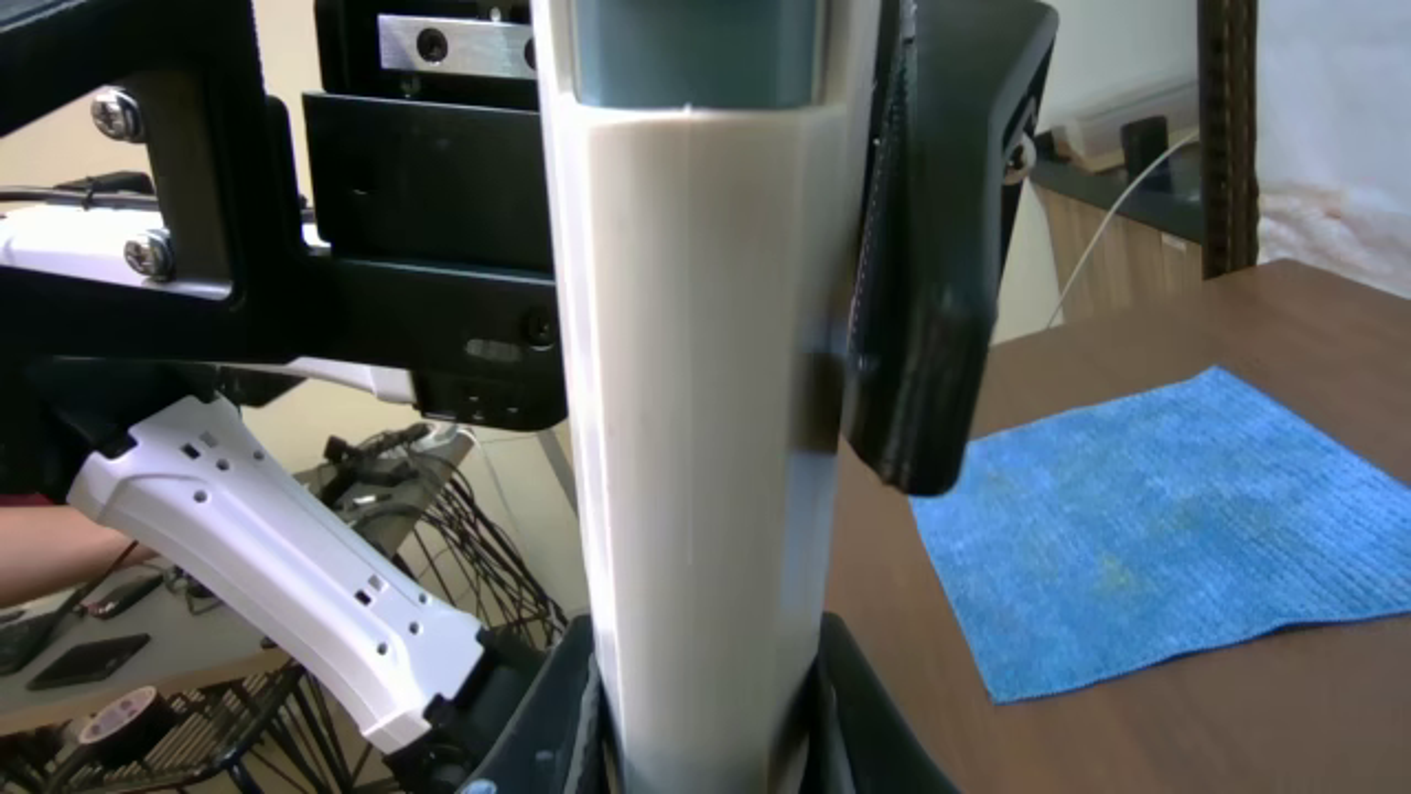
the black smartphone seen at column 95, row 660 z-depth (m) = 1.13
